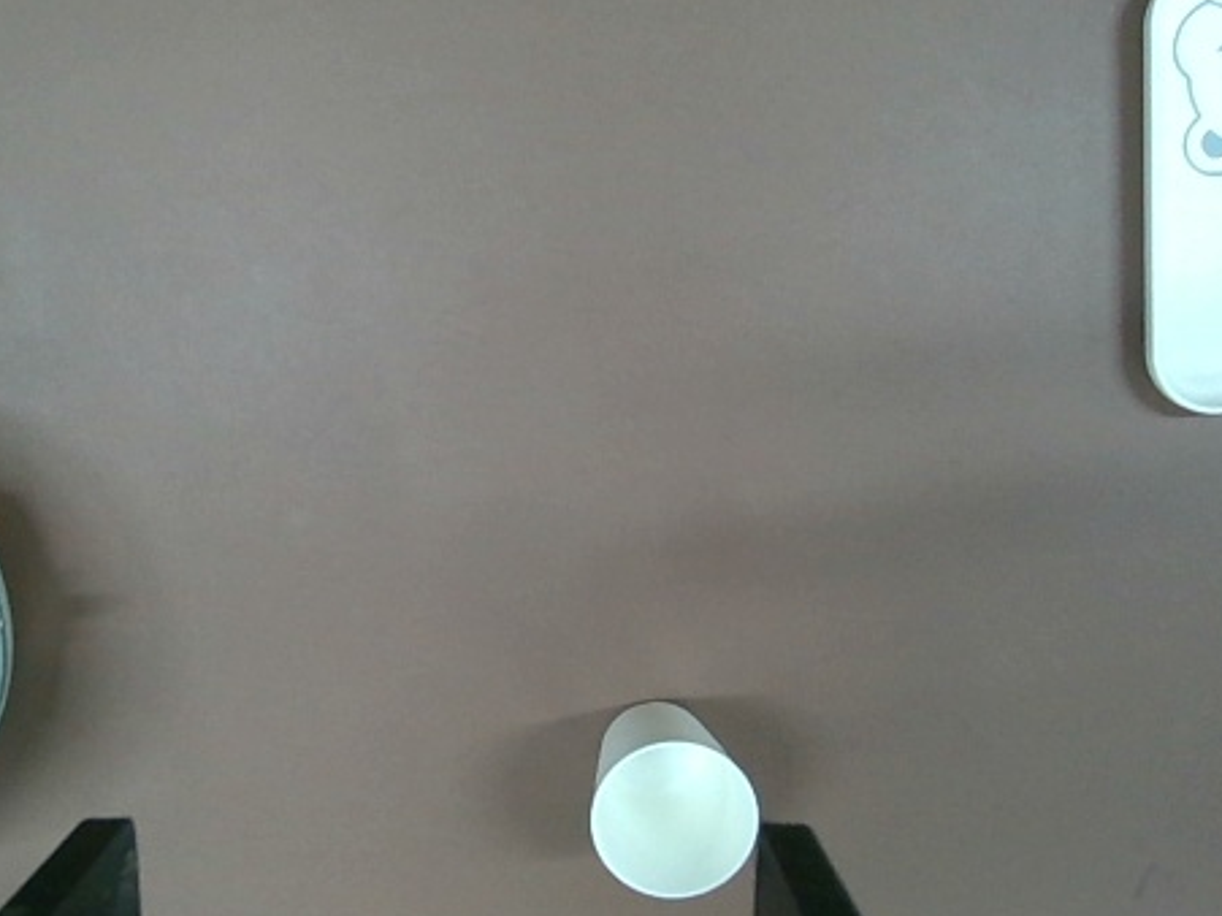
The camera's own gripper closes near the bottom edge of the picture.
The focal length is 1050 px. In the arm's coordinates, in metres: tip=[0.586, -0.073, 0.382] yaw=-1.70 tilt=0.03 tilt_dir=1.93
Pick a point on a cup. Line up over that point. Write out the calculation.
Cup: at (670, 811)
Spot straight below the gripper: (516, 524)
Error right in the image ≈ 0.070 m
Error up in the image ≈ -0.122 m
Image right, in the arm's axes = (cos(yaw), sin(yaw)) = (cos(-1.70), sin(-1.70)) = (-0.129, -0.992)
Image up, in the arm's axes = (-sin(yaw), cos(yaw)) = (0.992, -0.129)
Move = error right × image right + error up × image up = 0.070 × (-0.129, -0.992) + (-0.122) × (0.992, -0.129) = (-0.130, -0.054) m
New position = tip + move = (0.586, -0.073) + (-0.130, -0.054) = (0.456, -0.127) m
Length of the move = √((-0.130)² + (-0.054)²) = 0.141 m
Lined up before moving (within 0.02 m)? 0.141 ≥ 0.02, so no
